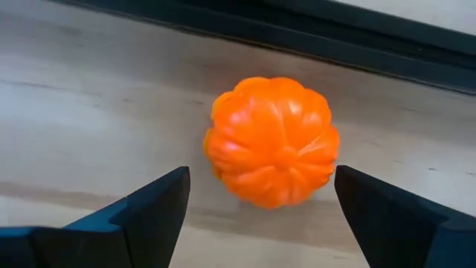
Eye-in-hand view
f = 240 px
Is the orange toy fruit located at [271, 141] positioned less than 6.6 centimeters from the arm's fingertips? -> Yep
